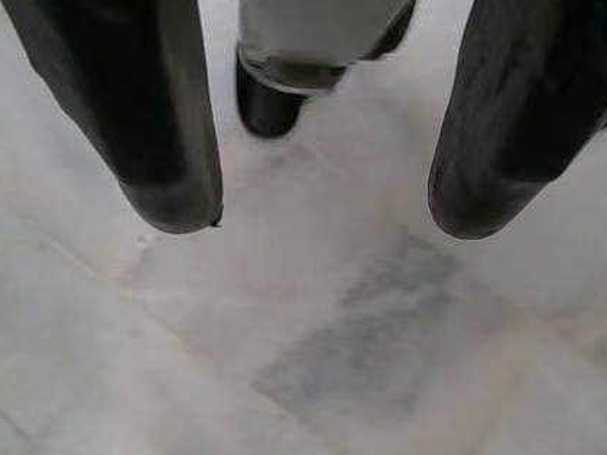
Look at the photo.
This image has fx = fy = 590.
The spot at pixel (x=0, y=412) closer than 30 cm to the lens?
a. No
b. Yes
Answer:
a.
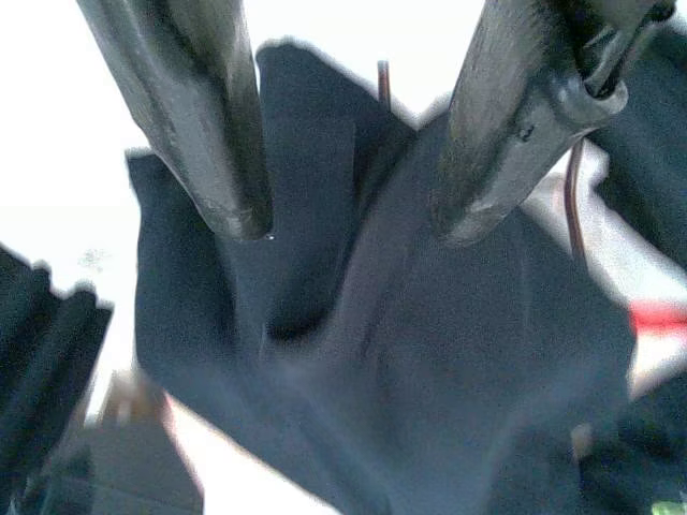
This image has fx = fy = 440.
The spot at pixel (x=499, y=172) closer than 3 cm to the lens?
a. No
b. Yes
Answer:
a.
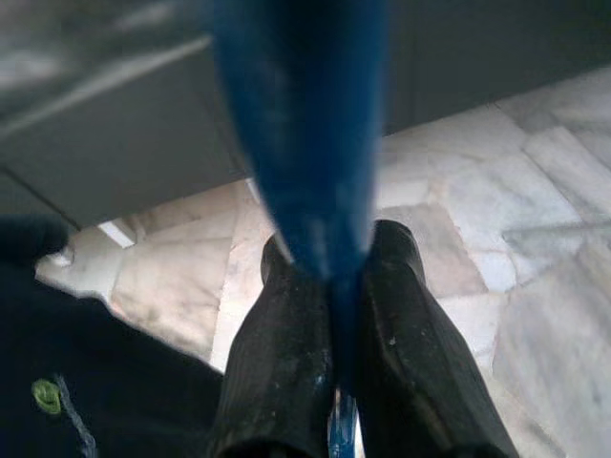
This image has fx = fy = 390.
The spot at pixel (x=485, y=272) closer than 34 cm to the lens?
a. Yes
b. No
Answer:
b.
